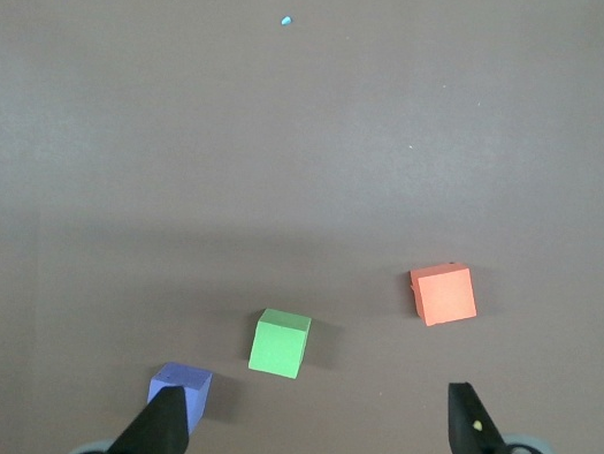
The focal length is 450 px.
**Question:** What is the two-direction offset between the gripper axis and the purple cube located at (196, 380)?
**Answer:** left by 17.5 cm and down by 17.5 cm

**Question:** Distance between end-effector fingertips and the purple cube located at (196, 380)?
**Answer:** 44.8 cm

